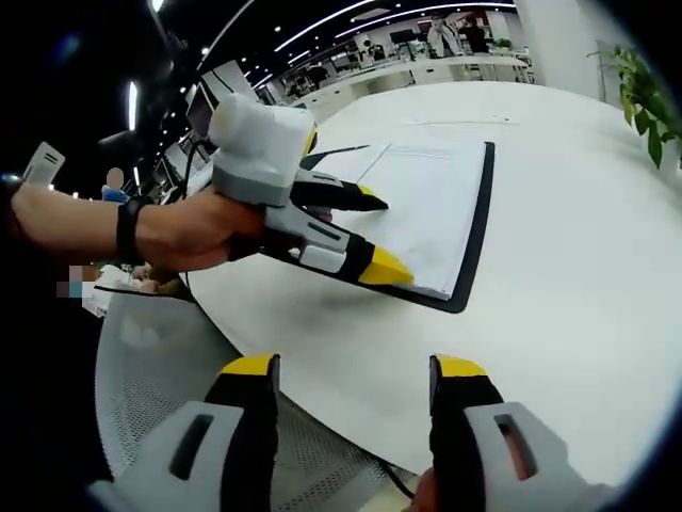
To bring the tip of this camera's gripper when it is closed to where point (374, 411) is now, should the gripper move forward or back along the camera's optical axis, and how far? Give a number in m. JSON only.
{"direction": "forward", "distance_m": 0.022}

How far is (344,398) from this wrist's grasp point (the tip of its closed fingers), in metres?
0.065

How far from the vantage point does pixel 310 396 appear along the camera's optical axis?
0.571 ft

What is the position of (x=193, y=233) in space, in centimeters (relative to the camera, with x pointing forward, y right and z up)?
(14.7, -12.4, 2.2)

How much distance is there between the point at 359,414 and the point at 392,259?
0.431 feet

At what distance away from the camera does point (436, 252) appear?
0.203m

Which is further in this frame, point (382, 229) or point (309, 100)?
point (309, 100)

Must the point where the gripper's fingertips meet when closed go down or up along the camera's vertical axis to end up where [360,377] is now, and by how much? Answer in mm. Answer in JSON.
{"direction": "down", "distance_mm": 35}

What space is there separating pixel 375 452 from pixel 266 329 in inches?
7.13

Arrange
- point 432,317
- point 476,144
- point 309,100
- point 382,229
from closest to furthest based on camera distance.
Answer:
point 432,317 < point 382,229 < point 476,144 < point 309,100

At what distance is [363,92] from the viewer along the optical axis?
7.342ft

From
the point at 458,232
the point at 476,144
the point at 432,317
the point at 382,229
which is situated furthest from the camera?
the point at 476,144

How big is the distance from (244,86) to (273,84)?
37.76 inches

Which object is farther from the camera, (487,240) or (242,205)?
(487,240)

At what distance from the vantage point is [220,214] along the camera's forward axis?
0.492 ft

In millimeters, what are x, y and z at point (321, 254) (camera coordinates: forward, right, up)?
(167, -21, 5)

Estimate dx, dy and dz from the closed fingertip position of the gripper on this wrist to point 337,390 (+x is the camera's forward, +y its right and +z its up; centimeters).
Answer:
(4.4, -1.4, -4.9)

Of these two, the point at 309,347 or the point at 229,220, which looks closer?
the point at 229,220

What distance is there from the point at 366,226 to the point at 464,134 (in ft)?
0.968

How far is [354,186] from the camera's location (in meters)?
0.248

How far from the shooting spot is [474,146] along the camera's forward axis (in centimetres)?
29.3

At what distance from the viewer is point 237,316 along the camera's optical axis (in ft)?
0.925

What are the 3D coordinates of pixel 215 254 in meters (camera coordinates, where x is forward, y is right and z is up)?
(0.177, -0.120, 0.006)

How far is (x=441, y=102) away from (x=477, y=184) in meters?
0.485

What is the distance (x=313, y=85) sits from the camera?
3766mm

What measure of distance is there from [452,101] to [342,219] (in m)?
0.563

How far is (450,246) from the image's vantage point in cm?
20.0
